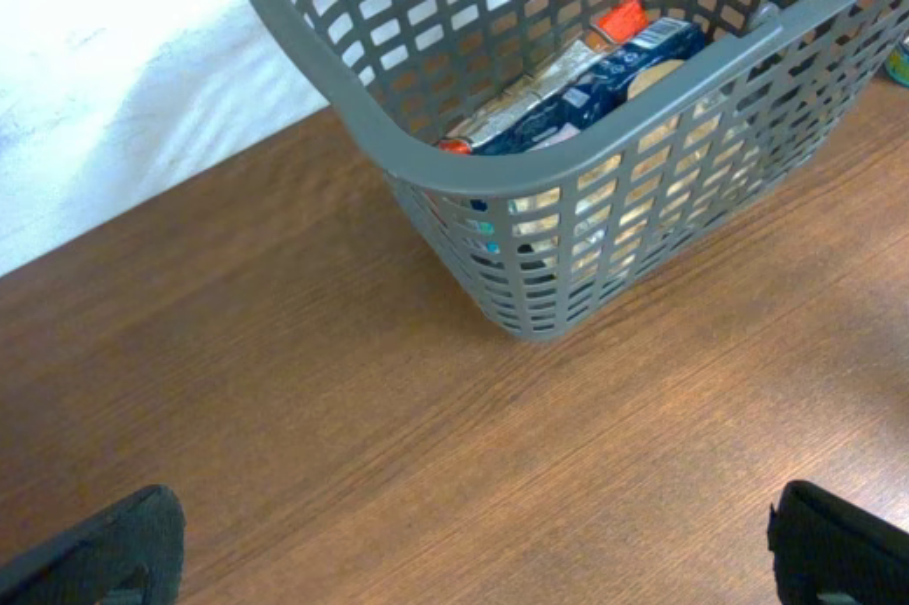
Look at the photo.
> Describe the move, relative to the hand, that would put the fingertips at the basket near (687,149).
Right 103 mm, then up 19 mm, then forward 242 mm
